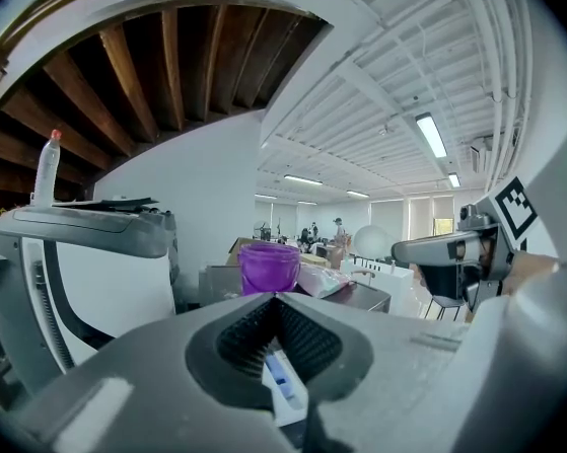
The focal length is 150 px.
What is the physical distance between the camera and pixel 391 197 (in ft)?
16.309

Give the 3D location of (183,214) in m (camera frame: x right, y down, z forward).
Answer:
(-0.964, -0.110, 1.300)

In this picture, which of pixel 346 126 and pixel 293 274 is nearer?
pixel 293 274

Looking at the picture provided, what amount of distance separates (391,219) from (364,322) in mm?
6384

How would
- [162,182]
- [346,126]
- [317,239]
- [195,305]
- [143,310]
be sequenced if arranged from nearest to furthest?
[143,310] → [162,182] → [195,305] → [346,126] → [317,239]

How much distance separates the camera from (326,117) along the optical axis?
1.779 m

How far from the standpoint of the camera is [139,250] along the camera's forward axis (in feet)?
0.924

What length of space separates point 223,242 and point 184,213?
1.661 feet

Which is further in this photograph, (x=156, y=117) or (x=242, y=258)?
(x=156, y=117)

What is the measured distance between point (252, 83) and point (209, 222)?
143.0cm

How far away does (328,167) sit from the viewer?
3.465 m

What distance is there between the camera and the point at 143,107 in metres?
0.650

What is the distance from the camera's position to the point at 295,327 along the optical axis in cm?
8.2

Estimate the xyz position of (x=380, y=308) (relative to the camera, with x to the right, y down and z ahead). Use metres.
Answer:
(0.310, 0.261, 0.420)

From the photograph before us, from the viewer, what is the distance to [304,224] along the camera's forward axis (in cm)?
554.4

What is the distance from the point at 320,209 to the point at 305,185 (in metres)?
1.254

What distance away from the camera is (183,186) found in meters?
1.271

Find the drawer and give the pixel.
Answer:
[286,387]
